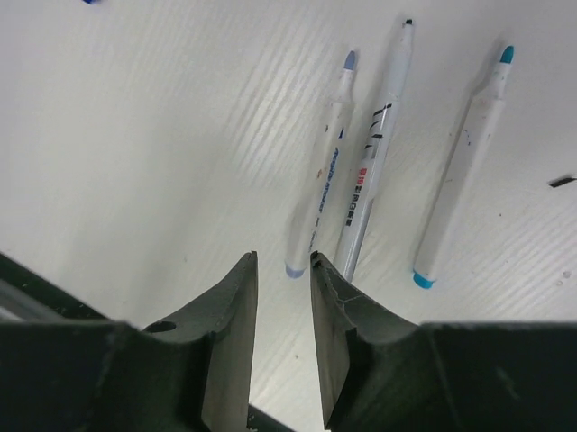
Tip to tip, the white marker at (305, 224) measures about 11.3 centimeters.
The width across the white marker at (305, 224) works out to 1.2 centimeters.
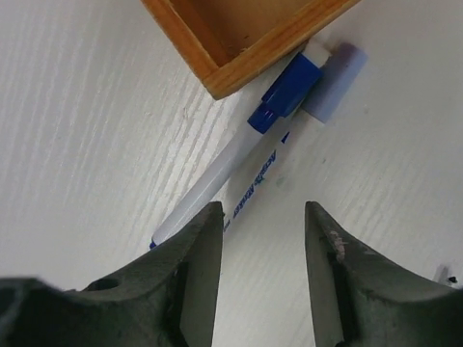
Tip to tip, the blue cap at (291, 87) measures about 3.3 centimeters.
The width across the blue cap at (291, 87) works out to 1.2 centimeters.
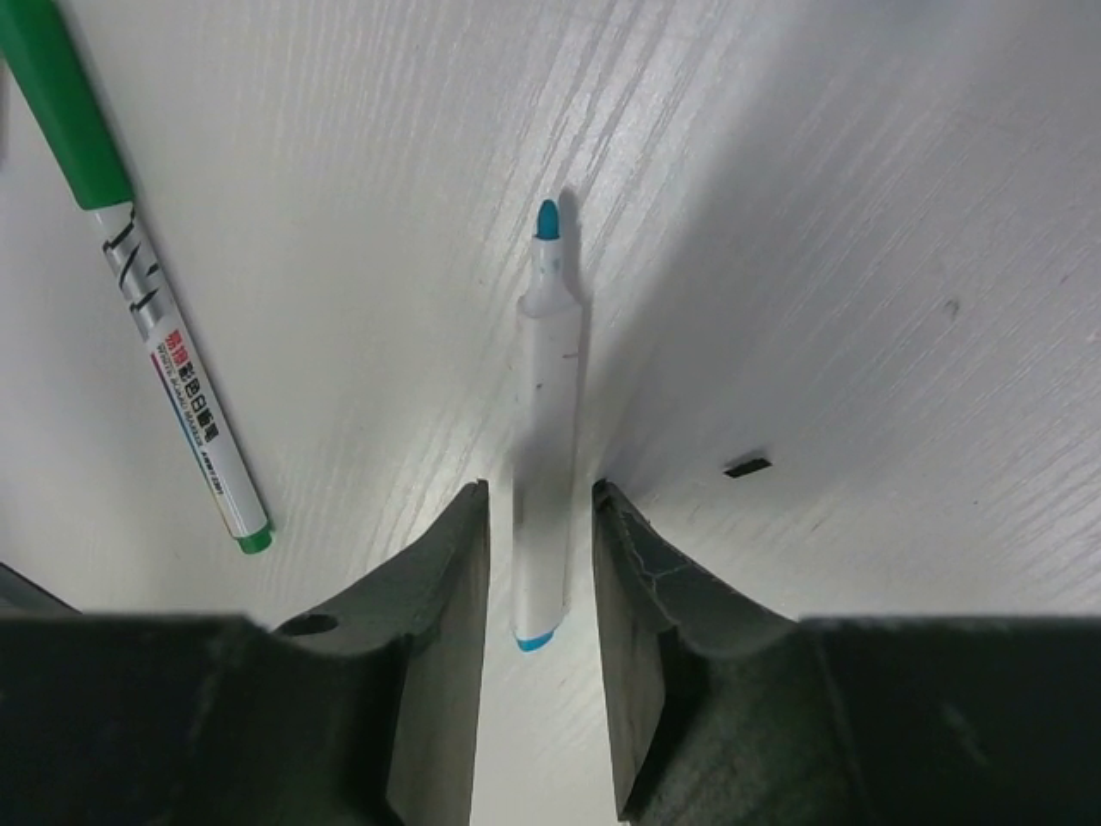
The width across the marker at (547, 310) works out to 1.2 centimeters.
